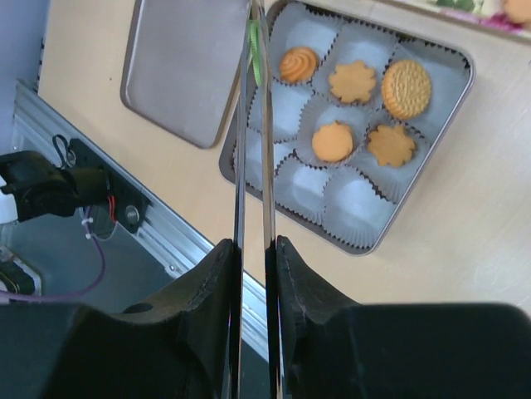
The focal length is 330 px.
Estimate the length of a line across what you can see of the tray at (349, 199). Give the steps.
Actual size ≈ 19.6 cm
Edges: (314, 232), (377, 24)
Size in pixels = √((377 - 314)² + (232 - 24)²) = 217 px
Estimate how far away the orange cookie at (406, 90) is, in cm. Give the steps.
Actual size ≈ 4.8 cm
Edges: (406, 60), (406, 118)
Size in pixels = 118 - 60 = 58 px
Depth = focal length · actual size / size in pixels = 330 · 4.8 / 58 = 27.3 cm
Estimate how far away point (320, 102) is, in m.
0.325
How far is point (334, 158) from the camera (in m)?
0.324
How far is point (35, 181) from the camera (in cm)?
41.6
